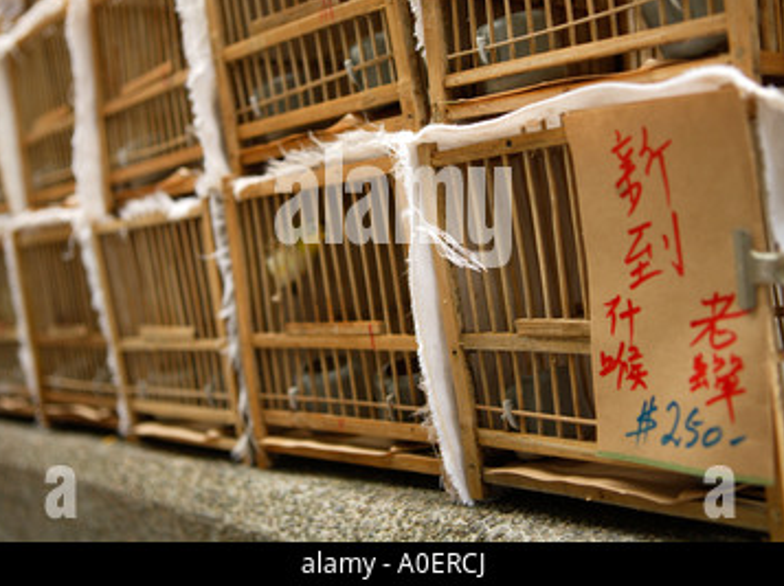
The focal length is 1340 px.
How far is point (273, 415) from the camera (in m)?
0.937
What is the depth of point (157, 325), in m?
1.048
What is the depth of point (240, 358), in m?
0.961
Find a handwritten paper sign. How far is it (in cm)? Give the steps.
Pixel: (675, 284)
Opposite edges: (653, 104), (697, 472)
Apparent size = sqrt((697 - 653)**2 + (472 - 104)**2) = 371 px
Physical size ~ 18.3 cm
Depth = focal length * physical size / apparent size = 1340 * 18.3 / 371 = 66.1 cm
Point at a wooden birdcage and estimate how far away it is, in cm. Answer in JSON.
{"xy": [563, 363], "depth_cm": 80.1}
